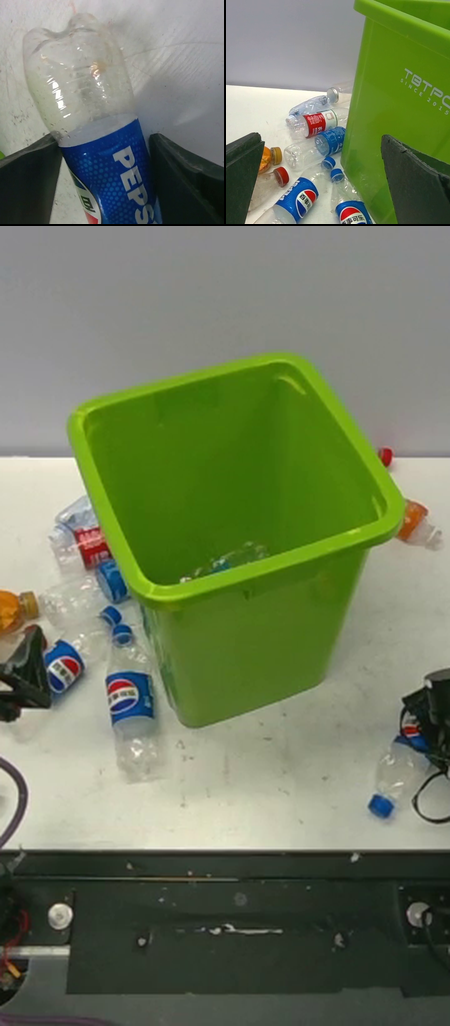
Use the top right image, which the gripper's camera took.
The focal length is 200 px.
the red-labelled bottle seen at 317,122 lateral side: left
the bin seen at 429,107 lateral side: right
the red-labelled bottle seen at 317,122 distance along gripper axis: 253 mm
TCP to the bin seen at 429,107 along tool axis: 74 mm
